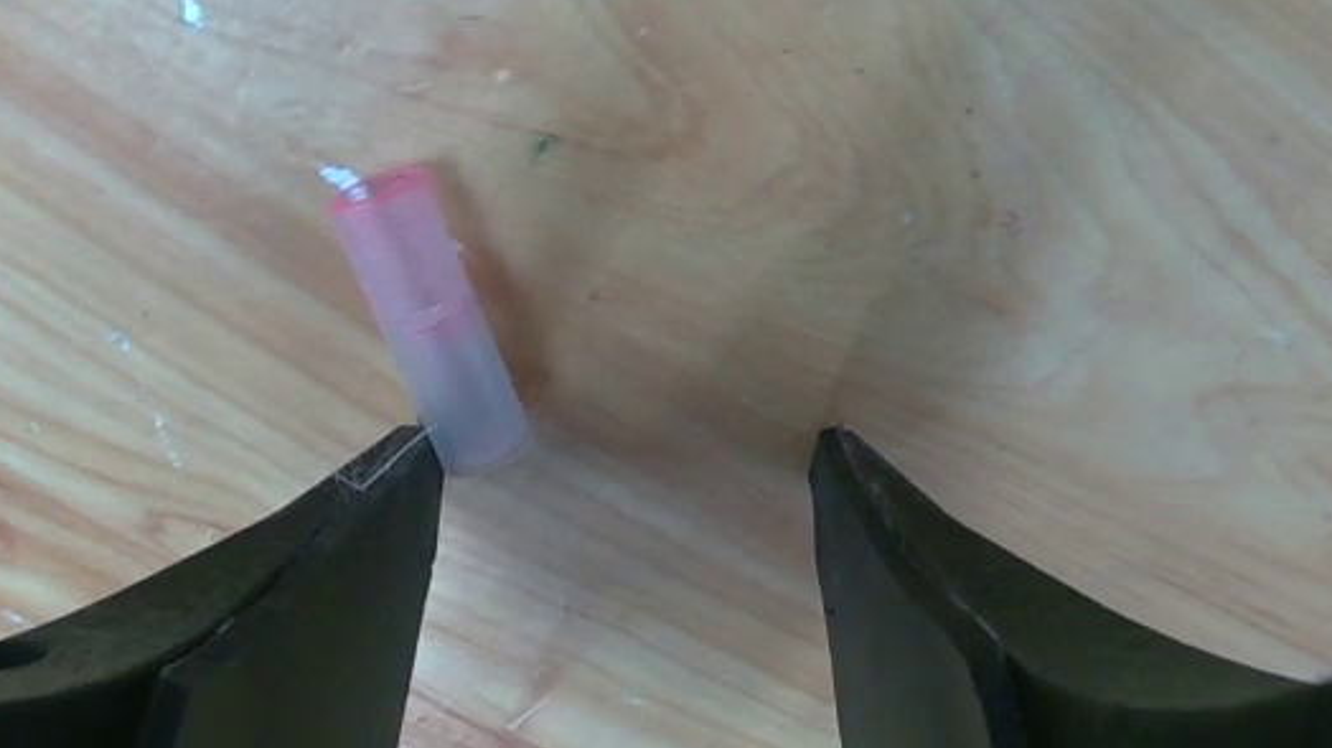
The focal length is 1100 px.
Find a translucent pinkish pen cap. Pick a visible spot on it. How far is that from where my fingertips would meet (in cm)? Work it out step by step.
Where the fingertips would meet: at (627, 458), depth ≈ 14.9 cm
Translucent pinkish pen cap: at (392, 230), depth ≈ 13.9 cm
Ahead = object depth - fingertip depth = 13.9 - 14.9 = -1.0 cm
Right of the fingertips ≈ -2.9 cm
Down from the fingertips ≈ -3.0 cm
Total distance = √(ahead² + right² + down²) = √((-1.0)² + (-2.9)² + (-3.0)²) = 4.3 cm
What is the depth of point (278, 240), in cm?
14.0
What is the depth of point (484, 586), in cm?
16.3
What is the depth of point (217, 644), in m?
0.078
